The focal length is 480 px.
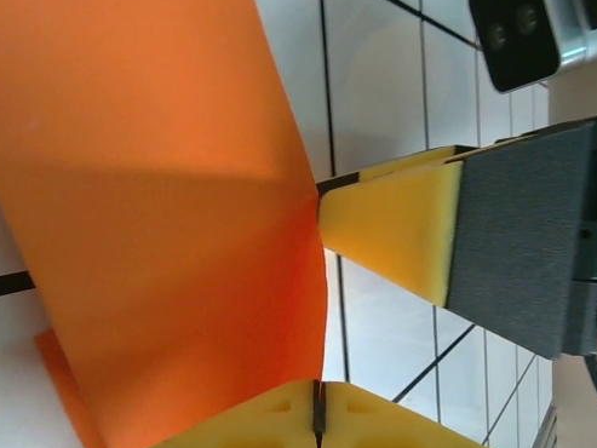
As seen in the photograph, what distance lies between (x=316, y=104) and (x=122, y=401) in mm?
123

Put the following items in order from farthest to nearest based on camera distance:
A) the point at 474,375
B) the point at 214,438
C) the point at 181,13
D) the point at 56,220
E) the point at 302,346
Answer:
the point at 474,375 > the point at 302,346 > the point at 181,13 > the point at 56,220 > the point at 214,438

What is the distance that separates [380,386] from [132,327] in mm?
146

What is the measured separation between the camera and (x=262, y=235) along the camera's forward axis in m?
0.153

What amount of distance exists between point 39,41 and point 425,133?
0.211 meters

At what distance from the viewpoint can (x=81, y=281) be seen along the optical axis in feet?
0.356

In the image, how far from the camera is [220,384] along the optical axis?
139mm

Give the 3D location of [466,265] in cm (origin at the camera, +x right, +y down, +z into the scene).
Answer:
(4.1, 1.0, 11.4)

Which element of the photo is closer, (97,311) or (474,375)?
(97,311)

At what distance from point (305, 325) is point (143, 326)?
6.6 cm

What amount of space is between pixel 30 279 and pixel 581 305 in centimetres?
13.0

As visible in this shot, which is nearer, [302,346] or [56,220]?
[56,220]

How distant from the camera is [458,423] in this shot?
12.55 inches

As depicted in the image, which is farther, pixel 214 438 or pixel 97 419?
pixel 97 419

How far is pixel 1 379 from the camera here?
9.8 cm

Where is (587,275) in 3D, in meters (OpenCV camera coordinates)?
(0.074, 0.013, 0.118)

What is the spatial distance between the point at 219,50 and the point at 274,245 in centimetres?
6.2

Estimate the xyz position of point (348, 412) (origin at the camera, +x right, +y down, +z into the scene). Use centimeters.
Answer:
(0.8, 3.1, 7.8)

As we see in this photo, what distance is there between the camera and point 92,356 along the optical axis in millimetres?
111

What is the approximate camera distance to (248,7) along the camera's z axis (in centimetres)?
15.3

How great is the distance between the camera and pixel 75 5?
10.9 centimetres

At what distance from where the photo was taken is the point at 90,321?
0.361ft

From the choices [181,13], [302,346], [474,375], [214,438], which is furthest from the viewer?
[474,375]
